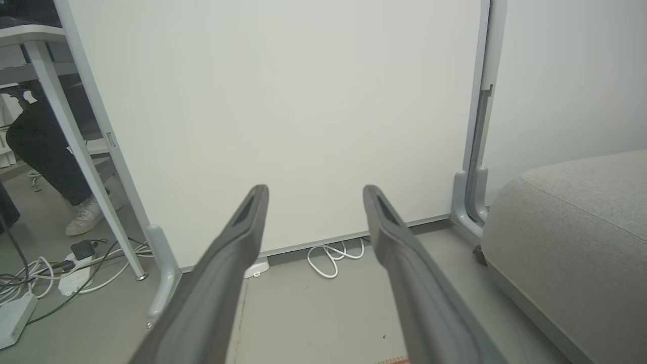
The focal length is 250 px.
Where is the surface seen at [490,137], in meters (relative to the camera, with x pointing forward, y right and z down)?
(0.783, 0.533, -0.118)

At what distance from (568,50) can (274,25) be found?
86.6 cm

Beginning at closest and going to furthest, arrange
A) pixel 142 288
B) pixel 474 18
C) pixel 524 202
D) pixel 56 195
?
pixel 524 202 → pixel 474 18 → pixel 142 288 → pixel 56 195

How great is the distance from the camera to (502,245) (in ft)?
1.822

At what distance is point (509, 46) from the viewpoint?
2.225 feet

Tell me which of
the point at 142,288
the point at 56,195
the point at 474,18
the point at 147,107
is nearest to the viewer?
the point at 147,107

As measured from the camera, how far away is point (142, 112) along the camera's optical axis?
0.575 m

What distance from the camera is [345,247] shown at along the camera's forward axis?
2.872 feet

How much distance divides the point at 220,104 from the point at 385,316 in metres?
0.671

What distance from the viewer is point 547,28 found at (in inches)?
26.55

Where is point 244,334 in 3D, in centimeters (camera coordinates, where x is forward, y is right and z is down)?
(61.6, -20.0, 40.6)

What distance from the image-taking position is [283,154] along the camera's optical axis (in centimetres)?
67.7

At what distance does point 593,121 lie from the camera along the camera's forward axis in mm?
829

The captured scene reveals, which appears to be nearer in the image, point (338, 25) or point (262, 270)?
point (338, 25)

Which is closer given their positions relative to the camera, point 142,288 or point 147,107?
point 147,107

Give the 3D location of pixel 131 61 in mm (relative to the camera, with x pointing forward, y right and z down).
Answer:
(533, -426, -249)

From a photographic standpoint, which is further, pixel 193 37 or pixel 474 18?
pixel 474 18

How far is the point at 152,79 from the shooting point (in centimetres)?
55.3

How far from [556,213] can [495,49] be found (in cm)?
48.7

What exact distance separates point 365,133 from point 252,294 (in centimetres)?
57.7

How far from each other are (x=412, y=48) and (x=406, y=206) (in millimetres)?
472

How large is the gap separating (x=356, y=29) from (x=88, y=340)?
3.535 ft

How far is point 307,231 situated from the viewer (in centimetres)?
78.6
